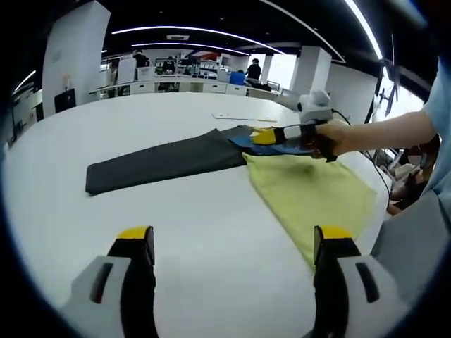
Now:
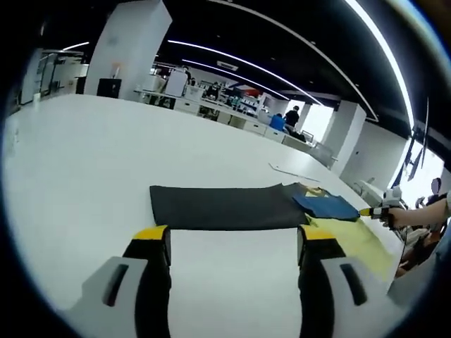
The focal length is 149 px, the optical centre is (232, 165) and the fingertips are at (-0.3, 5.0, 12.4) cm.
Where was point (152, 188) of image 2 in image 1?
[89, 167]
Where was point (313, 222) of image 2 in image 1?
[250, 160]
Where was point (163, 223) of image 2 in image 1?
[94, 191]
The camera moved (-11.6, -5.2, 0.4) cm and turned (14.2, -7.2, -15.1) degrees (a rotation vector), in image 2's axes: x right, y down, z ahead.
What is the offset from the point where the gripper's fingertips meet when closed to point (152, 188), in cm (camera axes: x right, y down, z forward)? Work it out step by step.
Match in image 1: (89, 167)
Lens distortion: too large to triangulate
Depth by eye ≈ 22.2 cm
Right of the camera ≈ -13.4 cm
Down from the camera ≈ 3.8 cm
From the fingertips = (right, down, depth) - fingertips = (-13.4, 3.8, 22.2) - (-0.3, 5.0, 12.4) = (-13.1, -1.2, 9.8) cm
Between the fingers? no
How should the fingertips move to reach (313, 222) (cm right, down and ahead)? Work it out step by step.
Match in image 1: (250, 160)
Lens distortion: too large to triangulate
Depth by eye ≈ 27.9 cm
Right of the camera ≈ 18.0 cm
Down from the camera ≈ 12.8 cm
From the fingertips = (right, down, depth) - fingertips = (18.0, 12.8, 27.9) - (-0.3, 5.0, 12.4) = (18.3, 7.8, 15.5) cm
Between the fingers? no
